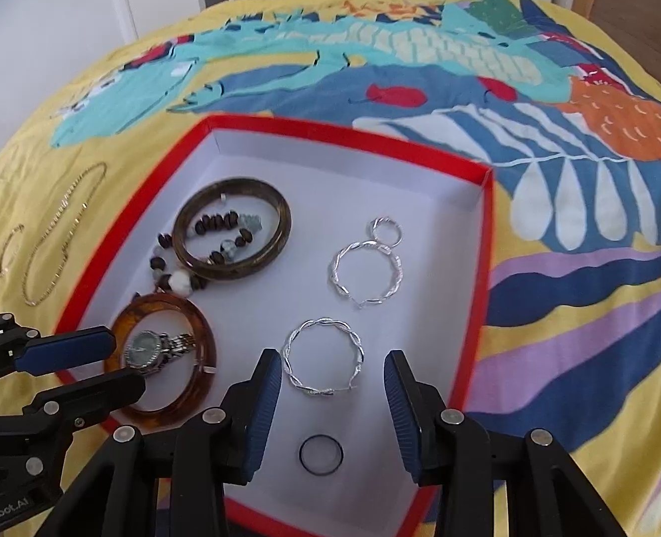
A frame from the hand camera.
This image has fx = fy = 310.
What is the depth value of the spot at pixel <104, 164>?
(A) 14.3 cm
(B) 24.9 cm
(B) 24.9 cm
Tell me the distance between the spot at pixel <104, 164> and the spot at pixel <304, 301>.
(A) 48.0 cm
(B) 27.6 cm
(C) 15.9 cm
(B) 27.6 cm
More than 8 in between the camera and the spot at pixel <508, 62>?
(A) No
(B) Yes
(B) Yes
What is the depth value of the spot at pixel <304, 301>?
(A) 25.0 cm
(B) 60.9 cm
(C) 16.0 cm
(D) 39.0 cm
(C) 16.0 cm
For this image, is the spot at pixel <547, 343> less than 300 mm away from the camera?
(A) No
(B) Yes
(B) Yes
